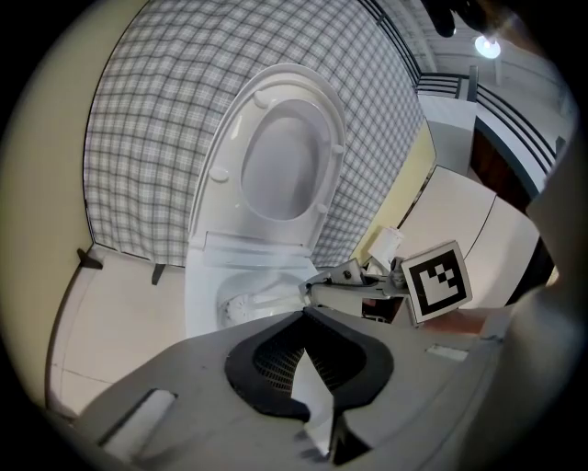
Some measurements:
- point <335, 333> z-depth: 6 cm.
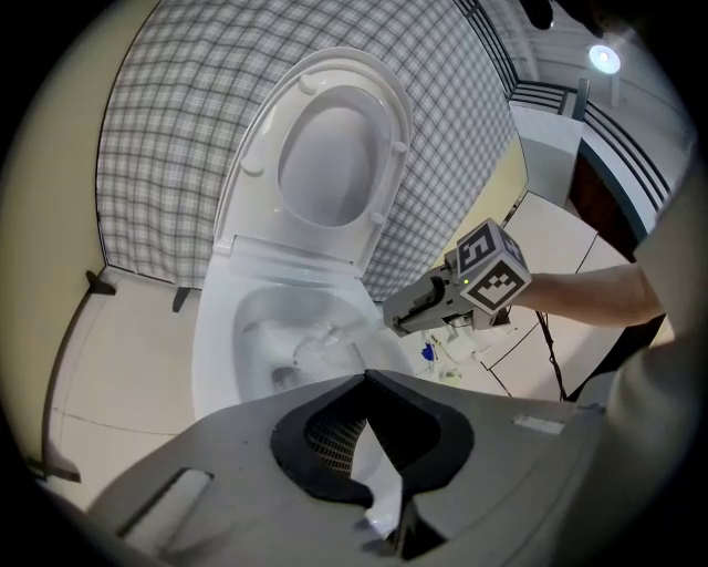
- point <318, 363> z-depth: 42 cm.
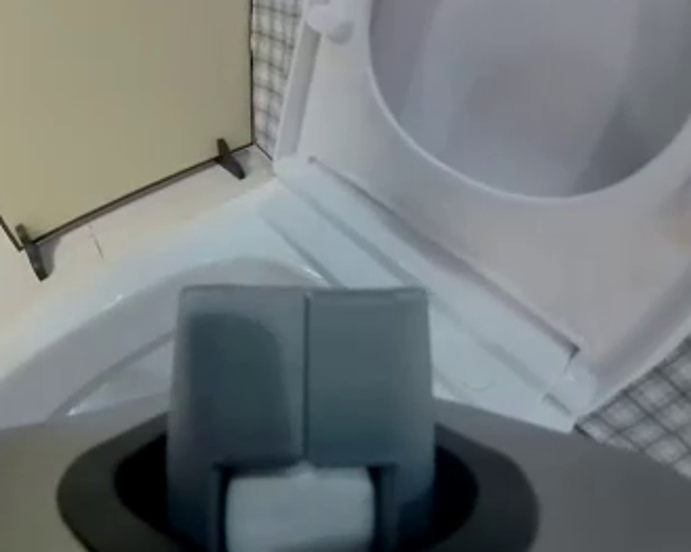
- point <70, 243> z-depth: 71 cm.
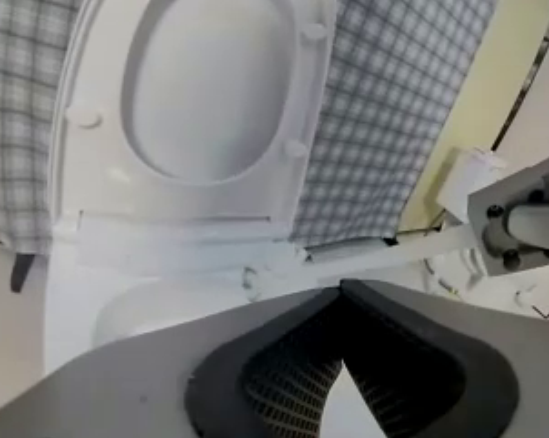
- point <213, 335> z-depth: 8 cm.
